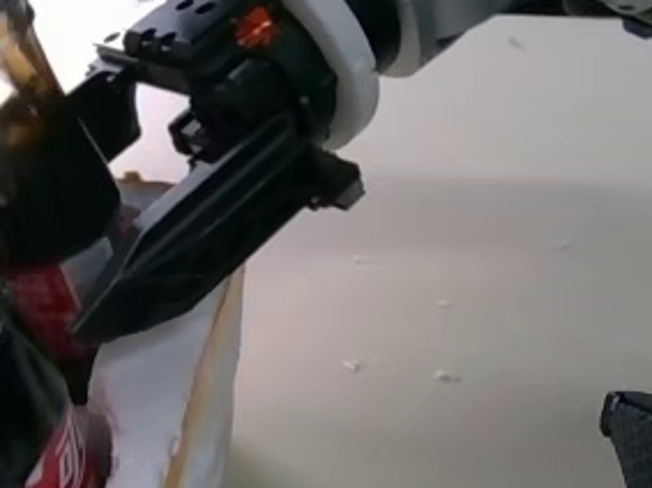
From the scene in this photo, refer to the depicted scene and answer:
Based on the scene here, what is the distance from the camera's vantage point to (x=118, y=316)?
224 mm

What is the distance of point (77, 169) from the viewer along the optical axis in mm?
229

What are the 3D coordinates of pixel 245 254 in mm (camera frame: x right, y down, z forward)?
(-21, 3, 238)

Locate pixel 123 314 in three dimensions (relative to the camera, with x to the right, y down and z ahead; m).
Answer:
(-0.051, 0.018, 0.224)

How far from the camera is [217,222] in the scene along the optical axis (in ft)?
0.756

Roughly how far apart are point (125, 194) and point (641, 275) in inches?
10.31

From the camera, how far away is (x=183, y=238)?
228 millimetres

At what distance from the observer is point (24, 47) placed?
0.217m

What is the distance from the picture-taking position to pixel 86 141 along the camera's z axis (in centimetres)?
23.0

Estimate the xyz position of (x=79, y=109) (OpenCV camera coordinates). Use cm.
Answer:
(-7.1, -3.9, 26.0)

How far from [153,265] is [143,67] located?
0.206 feet

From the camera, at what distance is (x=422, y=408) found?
0.350 metres

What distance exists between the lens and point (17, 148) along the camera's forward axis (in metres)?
0.223

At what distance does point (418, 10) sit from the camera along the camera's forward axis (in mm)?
273
